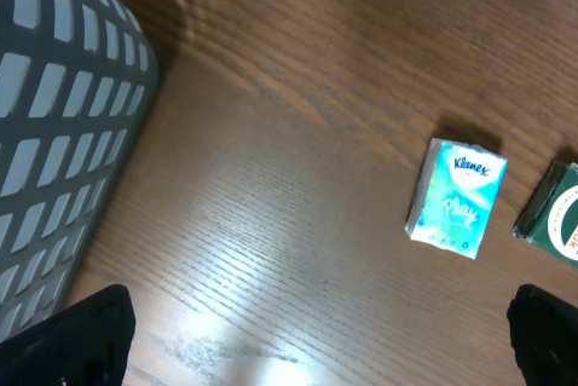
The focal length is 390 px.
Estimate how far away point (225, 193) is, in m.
0.314
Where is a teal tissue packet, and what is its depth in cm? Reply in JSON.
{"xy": [463, 170], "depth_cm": 27.3}
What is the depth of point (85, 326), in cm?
8.1
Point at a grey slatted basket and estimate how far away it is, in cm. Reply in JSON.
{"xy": [44, 67], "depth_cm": 15.3}
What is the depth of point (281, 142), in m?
0.308
